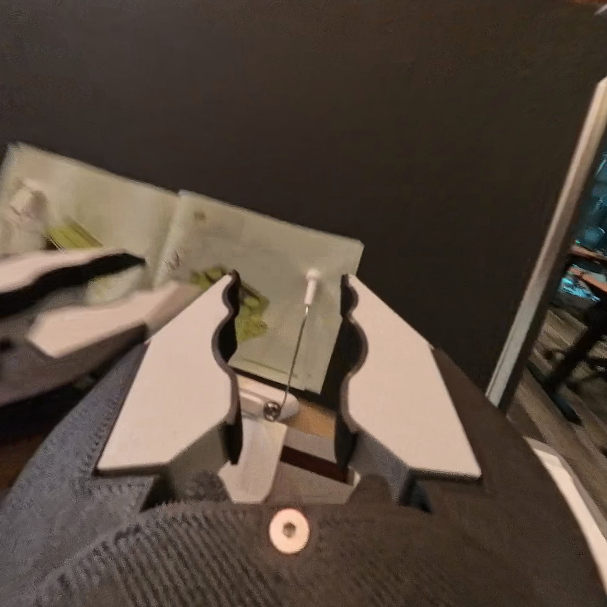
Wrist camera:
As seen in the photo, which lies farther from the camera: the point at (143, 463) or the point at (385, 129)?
point at (385, 129)
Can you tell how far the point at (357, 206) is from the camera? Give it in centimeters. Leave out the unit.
21.1
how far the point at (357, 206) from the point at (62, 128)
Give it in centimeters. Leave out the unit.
21.0
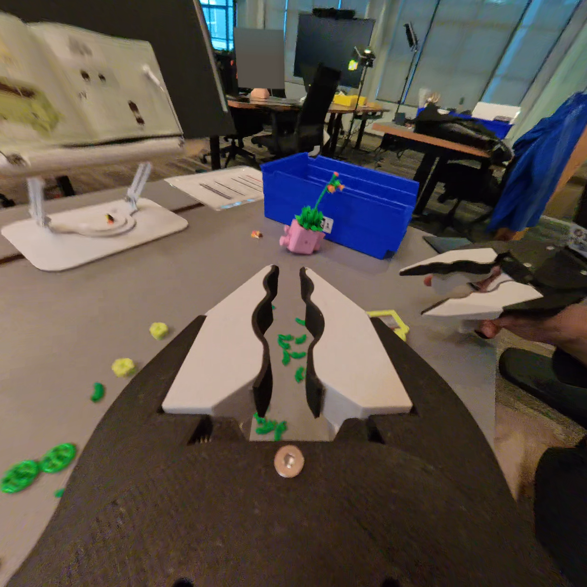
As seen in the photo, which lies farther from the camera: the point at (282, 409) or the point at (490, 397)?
point at (490, 397)
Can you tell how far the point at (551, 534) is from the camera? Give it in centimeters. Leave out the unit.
19.1
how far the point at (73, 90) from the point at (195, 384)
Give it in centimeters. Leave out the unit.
38.4
